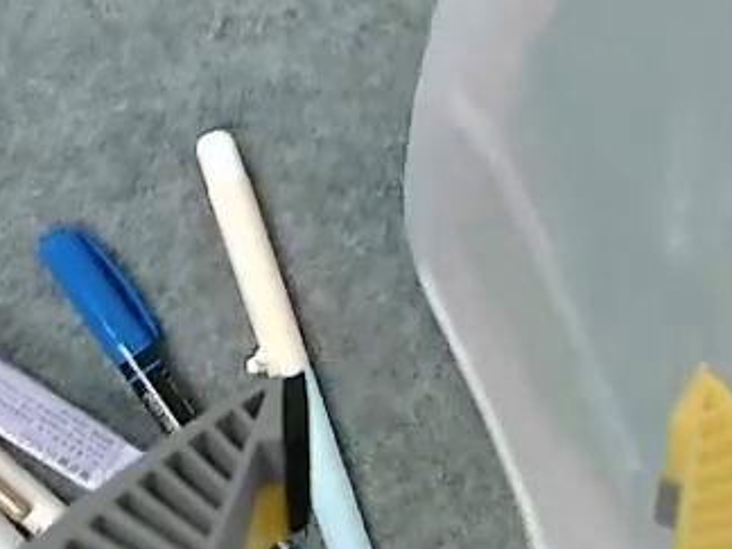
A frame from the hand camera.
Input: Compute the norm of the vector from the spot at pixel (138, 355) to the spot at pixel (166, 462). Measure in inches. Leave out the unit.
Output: 6.7
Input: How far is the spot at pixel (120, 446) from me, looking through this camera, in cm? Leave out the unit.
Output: 26.7
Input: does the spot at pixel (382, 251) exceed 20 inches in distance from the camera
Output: No.
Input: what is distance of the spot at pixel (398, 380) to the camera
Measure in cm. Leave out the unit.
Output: 30.1
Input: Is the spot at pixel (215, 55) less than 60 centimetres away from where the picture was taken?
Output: Yes.
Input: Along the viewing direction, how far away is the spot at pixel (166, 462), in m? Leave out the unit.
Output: 0.111
